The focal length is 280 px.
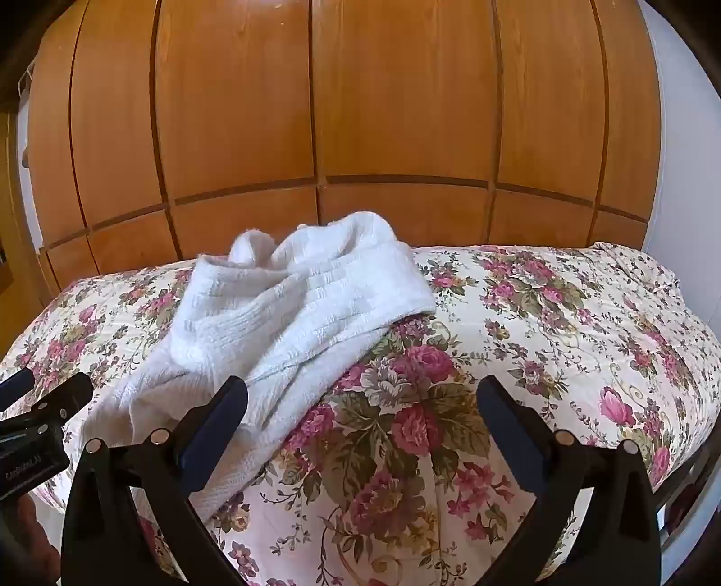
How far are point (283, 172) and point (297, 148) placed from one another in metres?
0.060

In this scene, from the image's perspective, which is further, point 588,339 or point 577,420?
point 588,339

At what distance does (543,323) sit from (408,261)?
23.1 cm

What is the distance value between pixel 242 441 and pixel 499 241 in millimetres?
684

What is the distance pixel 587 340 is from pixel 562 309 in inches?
3.13

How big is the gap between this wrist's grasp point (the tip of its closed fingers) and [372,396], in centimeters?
14.3

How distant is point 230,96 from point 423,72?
40.4 cm

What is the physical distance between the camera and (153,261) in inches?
24.28

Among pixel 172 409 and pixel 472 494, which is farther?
pixel 172 409

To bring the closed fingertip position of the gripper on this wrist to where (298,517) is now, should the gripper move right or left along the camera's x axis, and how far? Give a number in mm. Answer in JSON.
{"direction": "left", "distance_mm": 49}

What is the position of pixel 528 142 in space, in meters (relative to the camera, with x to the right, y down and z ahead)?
(0.392, -0.374, 0.478)

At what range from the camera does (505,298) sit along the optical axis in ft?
1.313

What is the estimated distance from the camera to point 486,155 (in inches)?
20.00

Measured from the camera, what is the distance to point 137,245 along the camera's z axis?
58.4 cm

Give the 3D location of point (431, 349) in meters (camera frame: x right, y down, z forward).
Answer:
(0.083, 0.056, 0.316)

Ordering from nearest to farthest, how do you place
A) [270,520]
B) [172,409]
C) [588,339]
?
[270,520], [172,409], [588,339]

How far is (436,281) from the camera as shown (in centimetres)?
43.8

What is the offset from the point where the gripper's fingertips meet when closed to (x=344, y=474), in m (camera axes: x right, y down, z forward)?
(-0.014, 0.104, 0.064)

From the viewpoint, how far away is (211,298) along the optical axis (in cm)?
21.9

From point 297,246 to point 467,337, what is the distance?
0.296 metres

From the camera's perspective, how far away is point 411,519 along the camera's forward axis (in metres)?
0.159

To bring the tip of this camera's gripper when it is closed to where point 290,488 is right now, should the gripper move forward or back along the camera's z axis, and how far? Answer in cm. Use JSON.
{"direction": "forward", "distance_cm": 5.2}

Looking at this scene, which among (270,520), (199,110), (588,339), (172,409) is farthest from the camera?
(199,110)

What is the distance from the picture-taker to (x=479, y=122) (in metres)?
0.465

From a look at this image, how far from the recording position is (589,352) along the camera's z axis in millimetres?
288

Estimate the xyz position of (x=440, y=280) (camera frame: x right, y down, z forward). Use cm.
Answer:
(13.0, -3.5, 43.8)

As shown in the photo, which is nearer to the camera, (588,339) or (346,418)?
(346,418)
